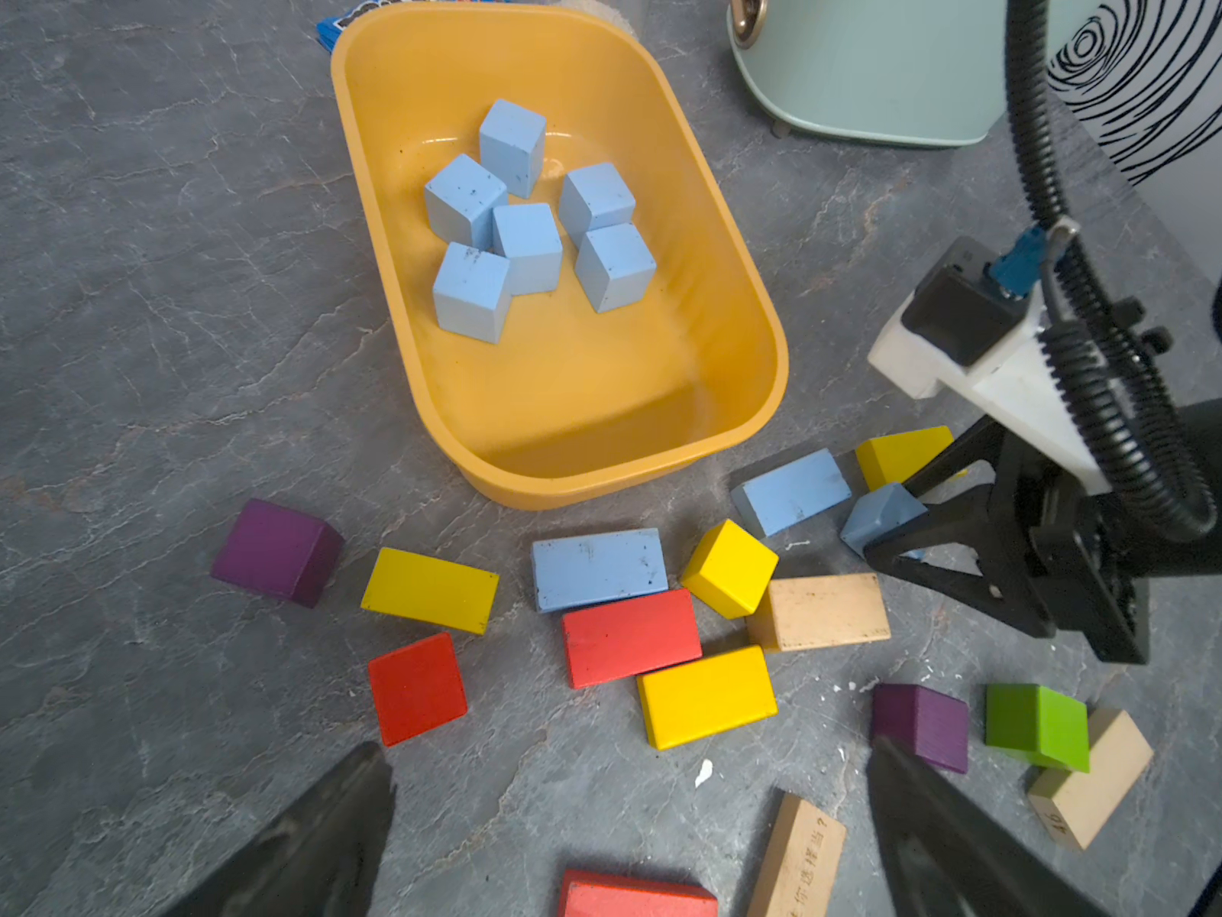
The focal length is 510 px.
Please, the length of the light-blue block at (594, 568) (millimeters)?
About 60 millimeters.
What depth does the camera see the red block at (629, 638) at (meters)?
About 0.226 meters from the camera.
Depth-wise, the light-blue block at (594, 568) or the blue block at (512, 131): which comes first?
It's the light-blue block.
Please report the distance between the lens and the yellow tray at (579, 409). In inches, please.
Close to 10.6 inches.
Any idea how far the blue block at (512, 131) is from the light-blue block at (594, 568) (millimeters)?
Roughly 225 millimeters.
